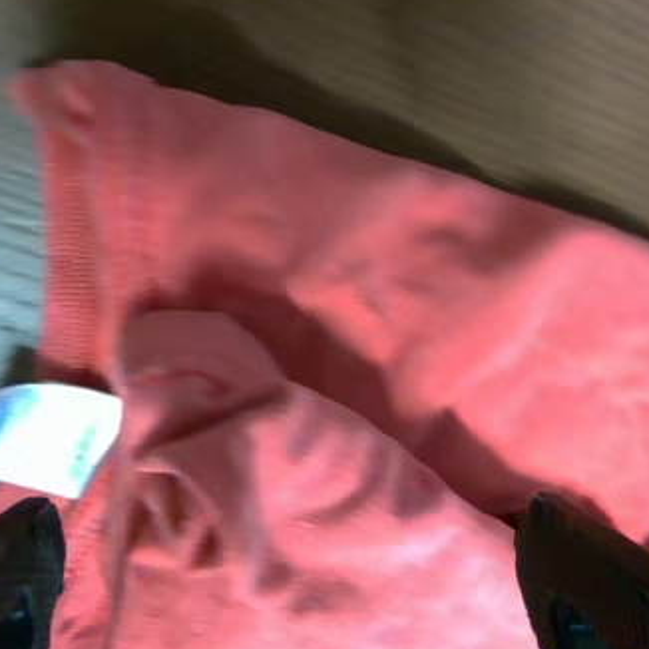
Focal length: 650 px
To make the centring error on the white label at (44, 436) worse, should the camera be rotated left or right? Right.
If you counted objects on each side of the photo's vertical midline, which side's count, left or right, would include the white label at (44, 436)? Left.
